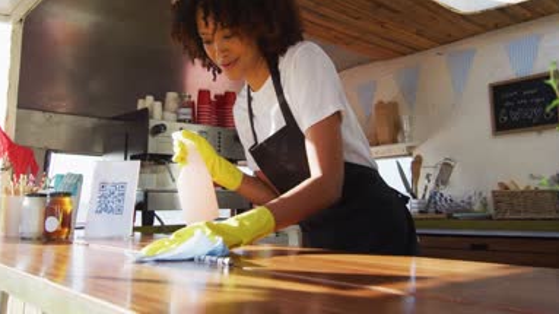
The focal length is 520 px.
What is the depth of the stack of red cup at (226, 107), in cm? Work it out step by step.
Edges: (226, 91), (223, 126)
True size: about 26.9 cm
Apparent size = sqrt((226 - 223)^2 + (126 - 91)^2) = 35 px
Depth = focal length * true size / apparent size = 520 * 26.9 / 35 = 399.7 cm
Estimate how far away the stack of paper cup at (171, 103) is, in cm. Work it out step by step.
Edges: (171, 91), (171, 112)
True size: about 14.8 cm
Apparent size = 112 - 91 = 21 px
Depth = focal length * true size / apparent size = 520 * 14.8 / 21 = 366.5 cm
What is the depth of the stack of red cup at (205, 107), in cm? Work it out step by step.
Edges: (205, 89), (205, 124)
True size: about 26.6 cm
Apparent size = 124 - 89 = 35 px
Depth = focal length * true size / apparent size = 520 * 26.6 / 35 = 395.2 cm
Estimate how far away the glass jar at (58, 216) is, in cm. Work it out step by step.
Edges: (60, 191), (57, 241)
True size: about 15.8 cm
Apparent size = sqrt((60 - 57)^2 + (241 - 191)^2) = 50 px
Depth = focal length * true size / apparent size = 520 * 15.8 / 50 = 164.3 cm
